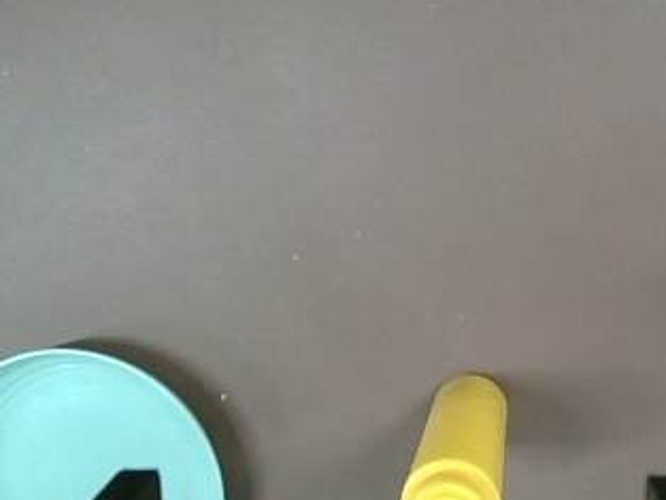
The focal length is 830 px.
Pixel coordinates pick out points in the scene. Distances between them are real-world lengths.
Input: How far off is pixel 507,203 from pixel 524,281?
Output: 5.0 cm
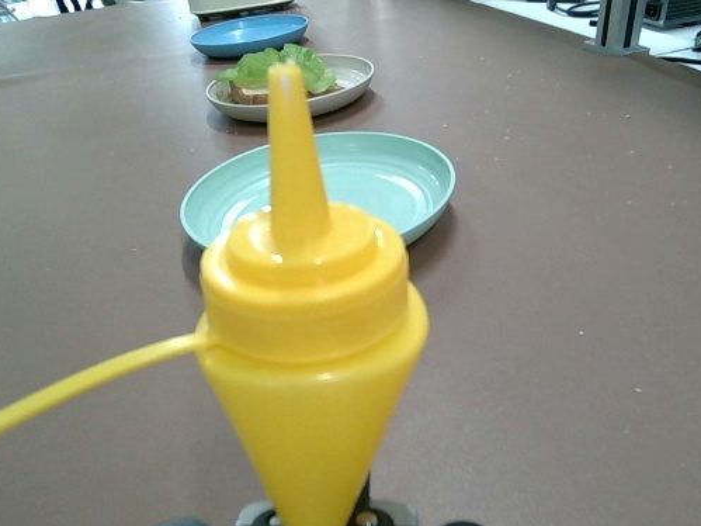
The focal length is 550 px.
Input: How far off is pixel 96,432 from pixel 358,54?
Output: 68.6 cm
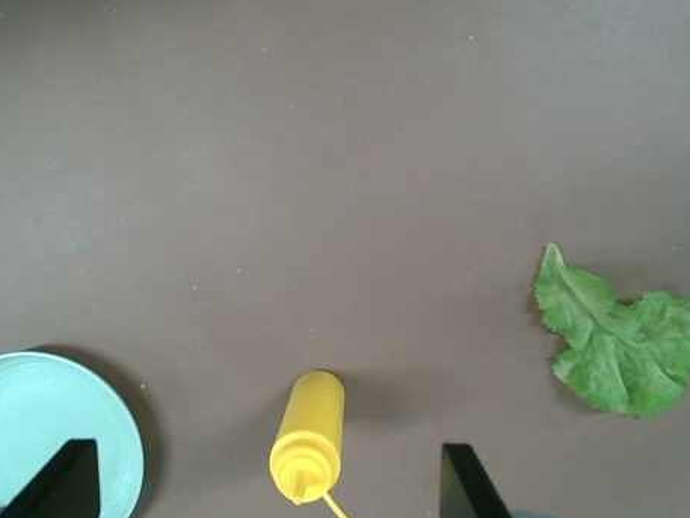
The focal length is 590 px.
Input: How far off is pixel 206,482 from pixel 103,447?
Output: 10.0 cm
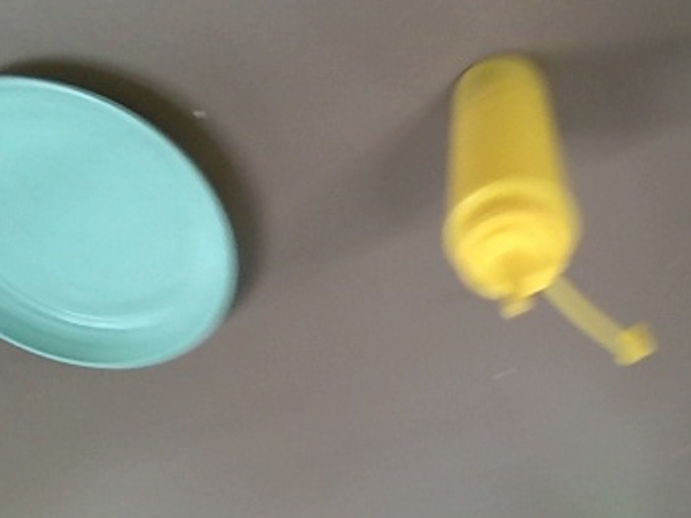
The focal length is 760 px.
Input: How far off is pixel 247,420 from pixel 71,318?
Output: 14.4 cm
